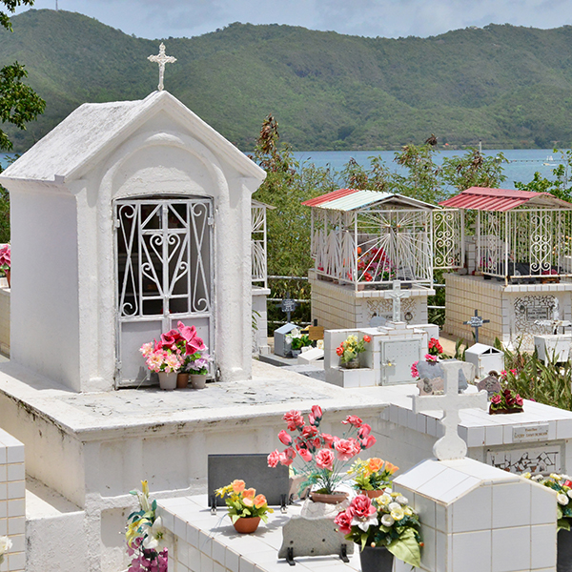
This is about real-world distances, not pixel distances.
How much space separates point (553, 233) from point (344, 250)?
4479mm

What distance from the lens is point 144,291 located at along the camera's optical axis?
1123 cm

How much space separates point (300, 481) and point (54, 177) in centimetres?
412

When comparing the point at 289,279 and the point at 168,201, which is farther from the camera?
the point at 289,279

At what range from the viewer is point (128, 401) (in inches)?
373

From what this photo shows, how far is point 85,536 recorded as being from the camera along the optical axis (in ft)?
28.3

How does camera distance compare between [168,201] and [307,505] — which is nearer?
[307,505]

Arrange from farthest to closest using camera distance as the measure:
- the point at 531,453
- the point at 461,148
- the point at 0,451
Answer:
the point at 461,148
the point at 531,453
the point at 0,451

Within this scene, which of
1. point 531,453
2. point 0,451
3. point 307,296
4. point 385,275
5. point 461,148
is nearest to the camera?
point 0,451

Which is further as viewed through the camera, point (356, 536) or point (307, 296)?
point (307, 296)

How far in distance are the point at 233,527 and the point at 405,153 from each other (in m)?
22.2

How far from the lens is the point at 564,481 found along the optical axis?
6.63m

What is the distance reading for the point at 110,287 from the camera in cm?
980

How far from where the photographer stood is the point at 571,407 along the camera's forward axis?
1302 cm

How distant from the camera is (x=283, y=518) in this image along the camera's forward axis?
700 cm

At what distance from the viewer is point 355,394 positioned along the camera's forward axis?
1005cm

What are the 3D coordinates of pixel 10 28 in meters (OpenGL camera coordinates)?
(-4.93, 4.60, -18.50)

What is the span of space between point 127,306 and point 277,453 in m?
3.96

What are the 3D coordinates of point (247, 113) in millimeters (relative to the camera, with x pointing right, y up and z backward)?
(-2753, 12268, -73875)

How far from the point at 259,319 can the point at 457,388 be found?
12.2 m

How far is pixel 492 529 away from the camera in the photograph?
5414 mm

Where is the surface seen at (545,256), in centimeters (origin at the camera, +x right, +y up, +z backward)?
(502, 56, -2002)

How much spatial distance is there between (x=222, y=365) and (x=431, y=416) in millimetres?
2136
